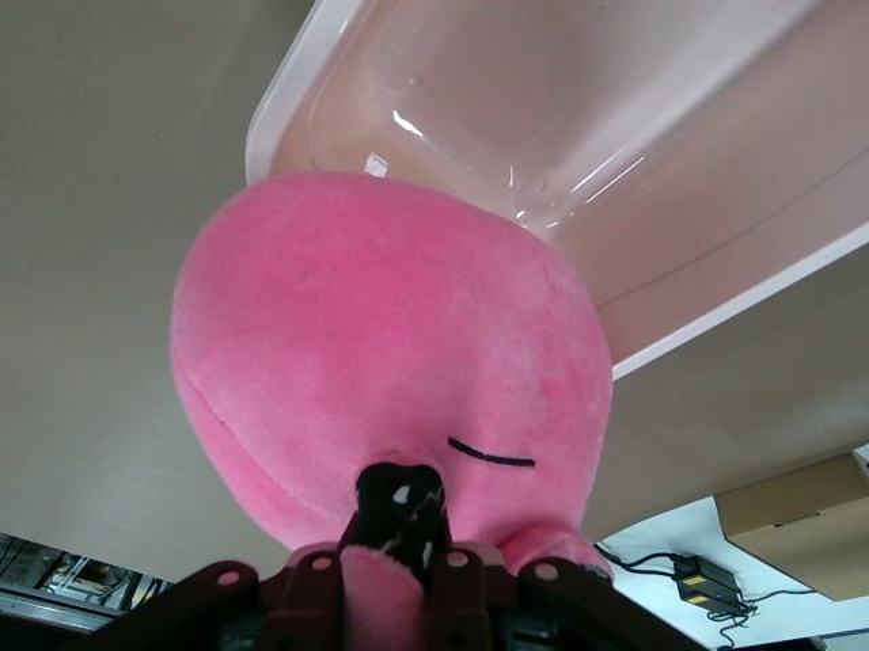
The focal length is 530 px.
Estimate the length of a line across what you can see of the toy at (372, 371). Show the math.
Real size: about 15.8 cm
Endpoints: (174, 367), (610, 376)
Size in pixels = sqrt((610 - 174)^2 + (376 - 367)^2) = 436 px
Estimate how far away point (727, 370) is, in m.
0.500
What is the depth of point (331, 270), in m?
0.178
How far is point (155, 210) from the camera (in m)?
0.416
